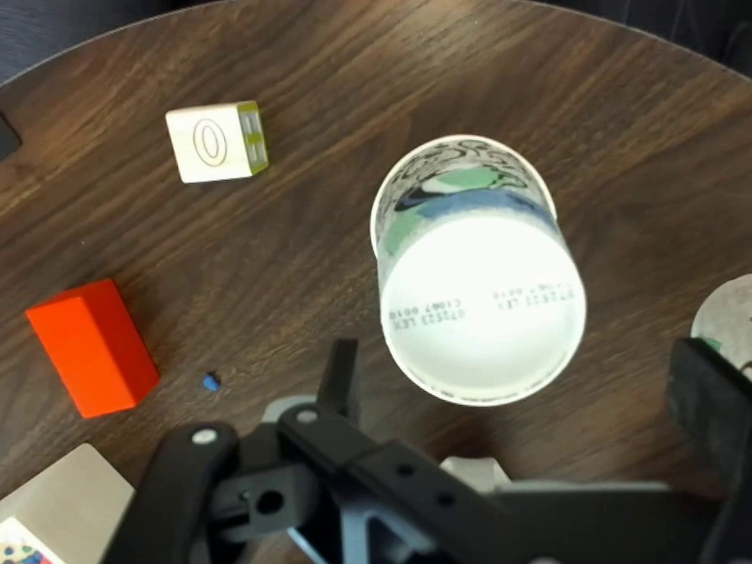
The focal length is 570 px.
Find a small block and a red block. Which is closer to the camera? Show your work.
Small block: at (216, 141), depth ~ 23.9 cm
Red block: at (92, 349), depth ~ 27.1 cm
Compare the depths: 23.9 < 27.1
Closer to the camera: small block
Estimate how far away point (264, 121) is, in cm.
26.3
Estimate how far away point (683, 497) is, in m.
0.093
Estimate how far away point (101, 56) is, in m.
0.256
